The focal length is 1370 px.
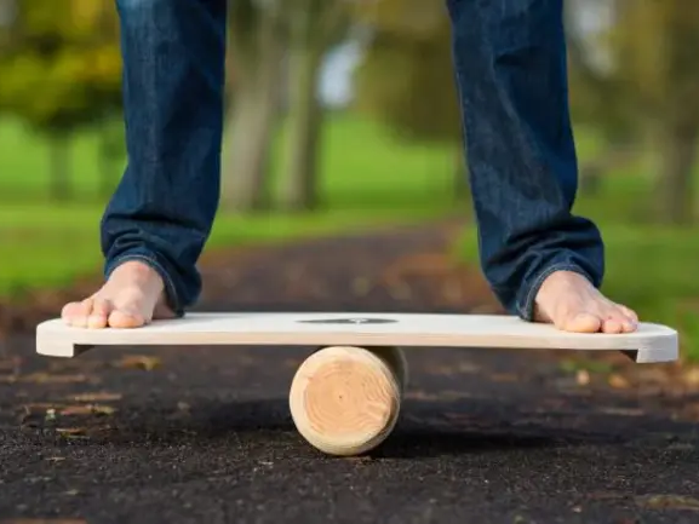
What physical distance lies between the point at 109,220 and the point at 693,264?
6967 millimetres

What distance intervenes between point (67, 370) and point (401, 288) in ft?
14.1

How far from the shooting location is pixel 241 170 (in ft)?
75.8

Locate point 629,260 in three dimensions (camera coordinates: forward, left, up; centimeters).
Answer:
(963, -197, 1)

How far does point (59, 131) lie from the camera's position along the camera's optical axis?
101 feet

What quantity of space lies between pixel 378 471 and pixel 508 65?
105 centimetres

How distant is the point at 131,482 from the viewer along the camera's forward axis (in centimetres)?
215

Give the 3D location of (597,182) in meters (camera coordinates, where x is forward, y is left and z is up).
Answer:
(41.94, -7.60, 2.45)

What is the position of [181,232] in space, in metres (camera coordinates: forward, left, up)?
(2.97, 0.37, 0.06)

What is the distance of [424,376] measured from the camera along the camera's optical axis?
4.06m

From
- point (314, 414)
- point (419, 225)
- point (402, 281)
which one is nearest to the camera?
point (314, 414)

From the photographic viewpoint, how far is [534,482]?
2.25m

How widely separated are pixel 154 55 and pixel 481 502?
4.46 ft

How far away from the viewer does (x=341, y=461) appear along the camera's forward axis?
94.1 inches

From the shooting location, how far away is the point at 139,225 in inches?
116

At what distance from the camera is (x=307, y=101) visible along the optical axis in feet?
78.8

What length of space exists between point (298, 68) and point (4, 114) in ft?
34.5

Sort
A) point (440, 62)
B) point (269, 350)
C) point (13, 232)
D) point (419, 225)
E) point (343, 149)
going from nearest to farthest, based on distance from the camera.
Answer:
point (269, 350) < point (13, 232) < point (419, 225) < point (440, 62) < point (343, 149)

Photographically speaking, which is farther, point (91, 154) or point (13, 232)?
point (91, 154)

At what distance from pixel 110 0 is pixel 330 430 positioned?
50.7ft

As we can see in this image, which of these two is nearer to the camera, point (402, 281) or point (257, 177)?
point (402, 281)

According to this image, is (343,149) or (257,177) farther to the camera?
(343,149)

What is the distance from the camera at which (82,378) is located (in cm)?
364
